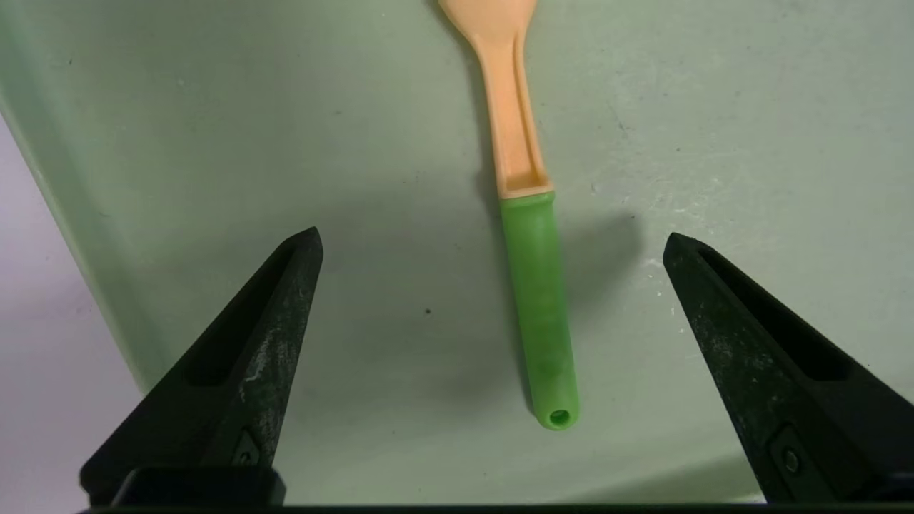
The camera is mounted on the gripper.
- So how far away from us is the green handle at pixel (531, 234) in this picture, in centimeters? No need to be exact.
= 13
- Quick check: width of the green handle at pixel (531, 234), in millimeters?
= 14
